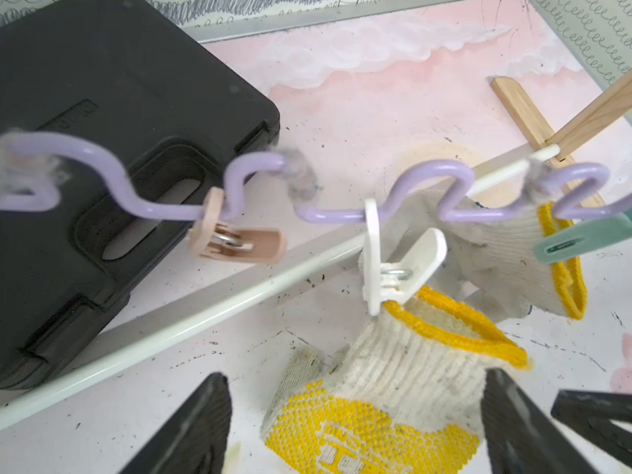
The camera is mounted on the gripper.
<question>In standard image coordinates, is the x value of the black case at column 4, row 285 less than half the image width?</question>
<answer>Yes.</answer>
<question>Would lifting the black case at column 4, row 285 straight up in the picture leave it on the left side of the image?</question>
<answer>Yes.</answer>
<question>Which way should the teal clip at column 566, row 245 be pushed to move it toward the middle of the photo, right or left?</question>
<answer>Left.</answer>
